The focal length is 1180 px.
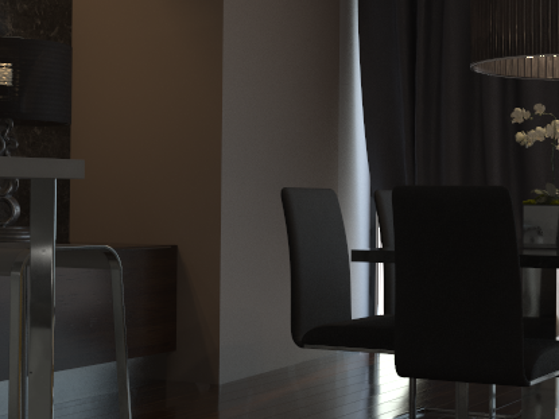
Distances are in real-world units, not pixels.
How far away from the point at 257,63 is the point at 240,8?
0.32 meters

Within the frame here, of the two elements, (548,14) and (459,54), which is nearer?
(548,14)

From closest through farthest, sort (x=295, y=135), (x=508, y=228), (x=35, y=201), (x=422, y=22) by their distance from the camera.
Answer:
(x=35, y=201), (x=508, y=228), (x=295, y=135), (x=422, y=22)

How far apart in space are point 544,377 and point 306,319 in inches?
43.9

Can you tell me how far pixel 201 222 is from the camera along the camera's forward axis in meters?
6.07

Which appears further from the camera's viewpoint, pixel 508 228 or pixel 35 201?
pixel 508 228

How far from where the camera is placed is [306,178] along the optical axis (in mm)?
6808

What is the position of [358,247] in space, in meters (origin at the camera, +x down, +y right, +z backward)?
(0.24, 0.50, -7.46)

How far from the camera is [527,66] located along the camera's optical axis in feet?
14.1

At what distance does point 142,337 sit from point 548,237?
8.51ft

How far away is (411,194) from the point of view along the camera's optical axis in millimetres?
3372

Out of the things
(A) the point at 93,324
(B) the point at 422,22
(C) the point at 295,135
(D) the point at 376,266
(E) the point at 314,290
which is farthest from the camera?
(D) the point at 376,266

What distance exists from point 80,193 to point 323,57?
1608mm

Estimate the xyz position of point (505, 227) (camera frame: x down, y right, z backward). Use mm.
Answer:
(49, 625, -3239)

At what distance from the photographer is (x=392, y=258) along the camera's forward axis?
377 cm

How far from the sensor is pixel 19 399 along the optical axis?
2.84 meters

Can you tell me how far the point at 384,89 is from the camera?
7.39 meters

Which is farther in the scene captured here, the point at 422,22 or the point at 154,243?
the point at 422,22

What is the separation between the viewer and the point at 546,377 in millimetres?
3424

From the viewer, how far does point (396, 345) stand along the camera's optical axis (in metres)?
3.47

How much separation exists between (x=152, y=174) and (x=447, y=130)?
6.01 ft

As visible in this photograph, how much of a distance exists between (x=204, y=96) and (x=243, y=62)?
0.29 meters

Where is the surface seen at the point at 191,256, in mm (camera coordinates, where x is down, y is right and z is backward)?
(236, -429, -6097)
